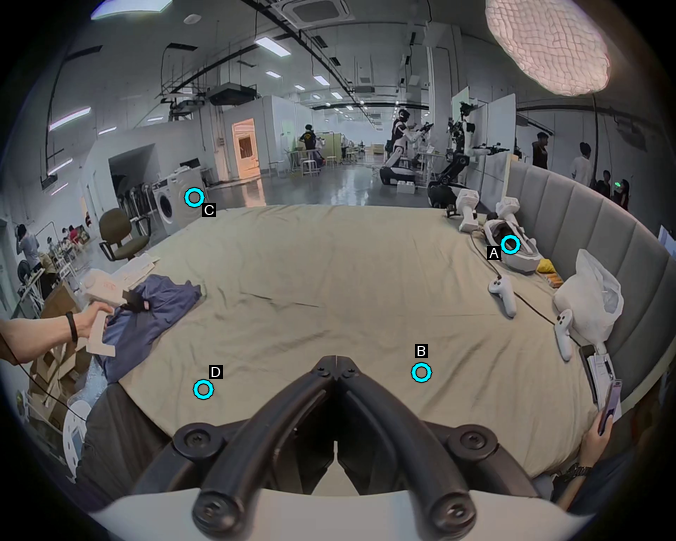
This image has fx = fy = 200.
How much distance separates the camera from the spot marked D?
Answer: Approx. 0.9 ft.
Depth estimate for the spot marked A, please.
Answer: Approx. 2.0 ft.
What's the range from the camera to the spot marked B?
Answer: Approx. 1.0 ft.
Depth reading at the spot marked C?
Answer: Approx. 7.0 ft.
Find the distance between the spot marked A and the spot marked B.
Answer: Approx. 2.3 ft.
